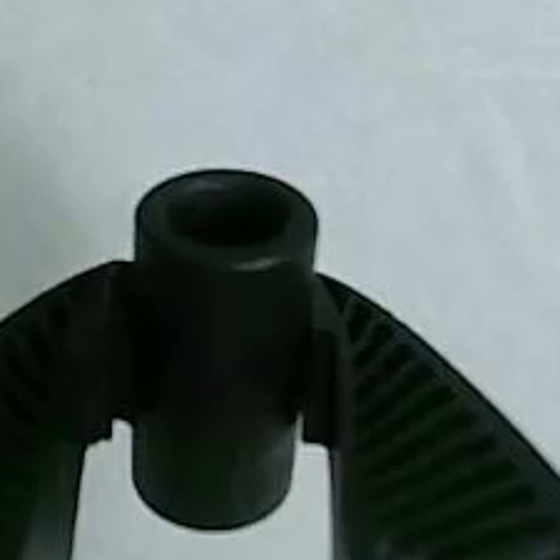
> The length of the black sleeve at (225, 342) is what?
~4.3 cm.
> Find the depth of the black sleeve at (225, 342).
~12.0 cm.
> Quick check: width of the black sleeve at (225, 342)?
~2.0 cm.
